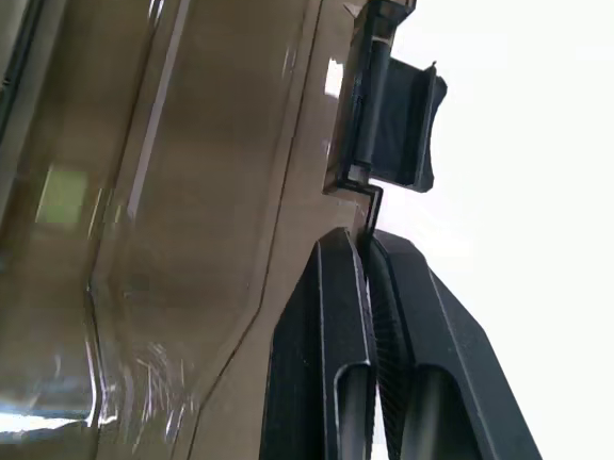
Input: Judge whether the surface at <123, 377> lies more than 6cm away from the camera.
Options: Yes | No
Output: Yes
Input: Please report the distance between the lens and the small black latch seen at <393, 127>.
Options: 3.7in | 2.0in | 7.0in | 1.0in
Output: 3.7in
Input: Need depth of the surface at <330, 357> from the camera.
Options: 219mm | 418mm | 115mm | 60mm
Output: 60mm
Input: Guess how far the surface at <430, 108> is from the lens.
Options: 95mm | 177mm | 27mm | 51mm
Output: 95mm
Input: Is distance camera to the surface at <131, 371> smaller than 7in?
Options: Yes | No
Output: Yes
